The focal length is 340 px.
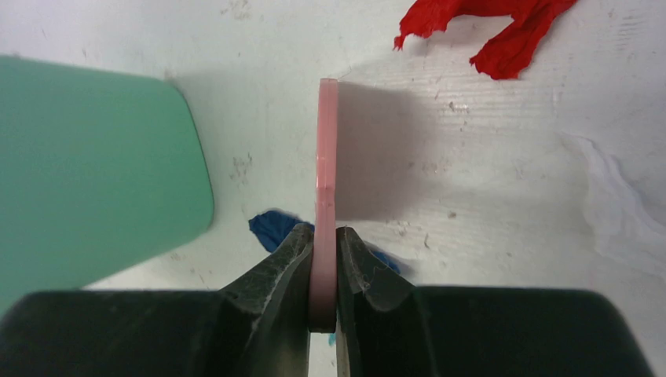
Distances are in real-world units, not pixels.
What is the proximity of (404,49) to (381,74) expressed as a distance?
2.3 centimetres

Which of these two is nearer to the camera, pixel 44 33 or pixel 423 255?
pixel 423 255

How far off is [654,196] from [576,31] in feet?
0.32

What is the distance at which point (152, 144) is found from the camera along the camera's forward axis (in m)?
0.31

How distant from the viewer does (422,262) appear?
0.25 metres

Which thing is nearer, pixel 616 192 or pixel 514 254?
pixel 616 192

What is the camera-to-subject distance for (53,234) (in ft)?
0.77

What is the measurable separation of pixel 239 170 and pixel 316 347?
18.8 centimetres

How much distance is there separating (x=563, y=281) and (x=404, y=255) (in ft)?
0.34

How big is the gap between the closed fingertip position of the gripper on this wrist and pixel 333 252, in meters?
0.03

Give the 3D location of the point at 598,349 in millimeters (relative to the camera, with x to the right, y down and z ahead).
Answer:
(23, 14, 29)

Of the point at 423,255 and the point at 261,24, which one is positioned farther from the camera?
the point at 261,24

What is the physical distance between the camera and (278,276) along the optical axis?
8.5 cm

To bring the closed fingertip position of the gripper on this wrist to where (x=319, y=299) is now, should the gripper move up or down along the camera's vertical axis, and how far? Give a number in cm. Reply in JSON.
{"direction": "down", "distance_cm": 1.8}

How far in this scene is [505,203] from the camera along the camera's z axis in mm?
217

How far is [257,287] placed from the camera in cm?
7.7

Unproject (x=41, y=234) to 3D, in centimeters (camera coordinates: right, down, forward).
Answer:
(-19.6, 3.2, 22.8)

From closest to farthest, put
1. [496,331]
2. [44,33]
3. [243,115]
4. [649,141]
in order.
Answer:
[496,331]
[649,141]
[243,115]
[44,33]

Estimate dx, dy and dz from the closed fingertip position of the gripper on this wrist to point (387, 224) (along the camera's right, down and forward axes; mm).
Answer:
(47, 10, 113)

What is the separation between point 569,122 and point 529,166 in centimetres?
3.1

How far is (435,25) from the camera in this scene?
181 millimetres

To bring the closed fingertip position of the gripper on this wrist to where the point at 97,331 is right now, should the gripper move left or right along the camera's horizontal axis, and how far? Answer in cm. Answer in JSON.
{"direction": "left", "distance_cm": 1.8}

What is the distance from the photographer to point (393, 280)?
0.271ft

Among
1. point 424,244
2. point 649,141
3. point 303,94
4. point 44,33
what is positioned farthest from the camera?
point 44,33

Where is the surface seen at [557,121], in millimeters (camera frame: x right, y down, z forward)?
(131, -38, 194)

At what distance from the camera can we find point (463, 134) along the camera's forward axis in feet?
0.73

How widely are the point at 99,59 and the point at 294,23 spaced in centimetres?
31.4
